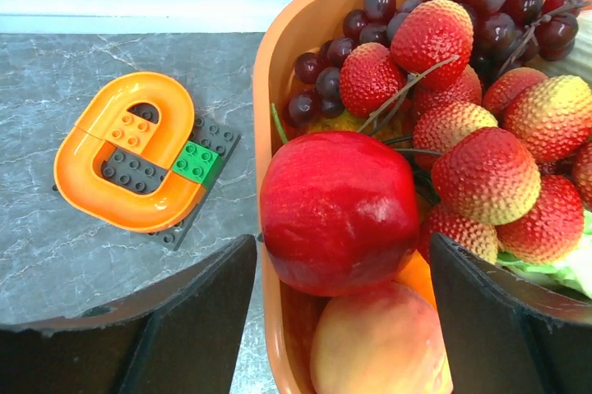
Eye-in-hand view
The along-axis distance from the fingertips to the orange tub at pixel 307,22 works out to 14 centimetres.
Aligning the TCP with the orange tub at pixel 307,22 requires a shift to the left.
